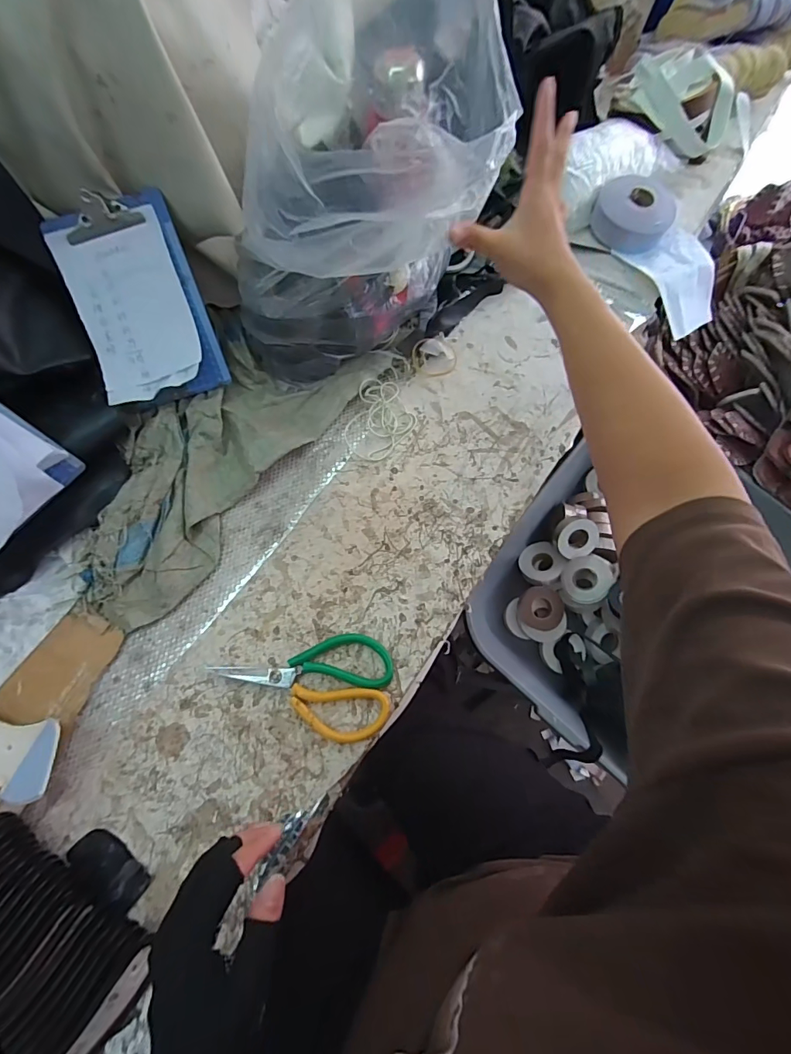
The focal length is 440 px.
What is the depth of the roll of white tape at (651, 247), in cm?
68.8
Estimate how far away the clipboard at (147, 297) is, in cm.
53.0
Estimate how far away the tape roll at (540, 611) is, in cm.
83.4
